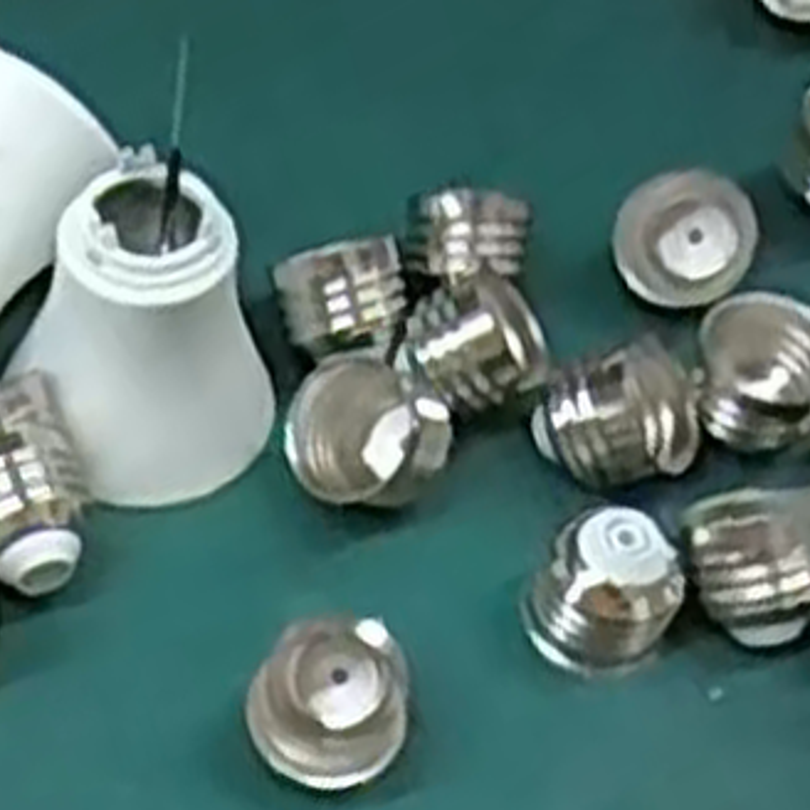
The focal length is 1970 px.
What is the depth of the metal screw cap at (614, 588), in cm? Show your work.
Endpoints: (603, 504), (603, 672)
Actual size: about 3.0 cm
Size in the image = 672 - 504 = 168 px
Distance = focal length * actual size / size in the image = 1970 * 3.0 / 168 = 35.2 cm
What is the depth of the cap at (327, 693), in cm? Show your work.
Endpoints: (326, 616), (326, 792)
Actual size: about 3.1 cm
Size in the image = 792 - 616 = 176 px
Distance = focal length * actual size / size in the image = 1970 * 3.1 / 176 = 34.7 cm
